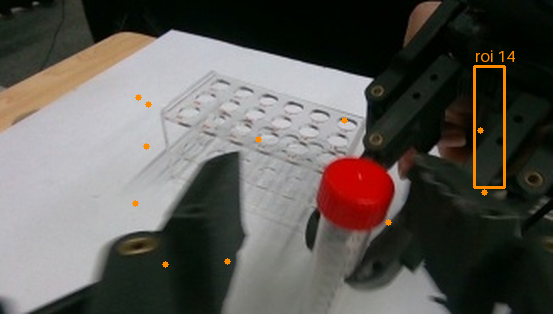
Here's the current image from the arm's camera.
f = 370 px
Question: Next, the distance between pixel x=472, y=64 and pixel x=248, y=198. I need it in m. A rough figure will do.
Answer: About 0.22m.

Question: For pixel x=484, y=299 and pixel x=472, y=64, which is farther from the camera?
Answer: Pixel x=472, y=64.

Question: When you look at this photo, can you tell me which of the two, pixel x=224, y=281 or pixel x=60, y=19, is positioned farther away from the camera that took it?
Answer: Pixel x=60, y=19.

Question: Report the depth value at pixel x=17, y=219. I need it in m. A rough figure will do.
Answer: About 0.29m.

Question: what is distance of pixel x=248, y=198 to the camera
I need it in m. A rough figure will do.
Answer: About 0.32m.

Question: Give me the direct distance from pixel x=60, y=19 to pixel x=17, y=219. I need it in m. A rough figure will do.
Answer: About 2.13m.

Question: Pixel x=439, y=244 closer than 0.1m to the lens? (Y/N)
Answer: Y.

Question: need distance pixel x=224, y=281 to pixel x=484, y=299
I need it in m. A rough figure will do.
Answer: About 0.06m.

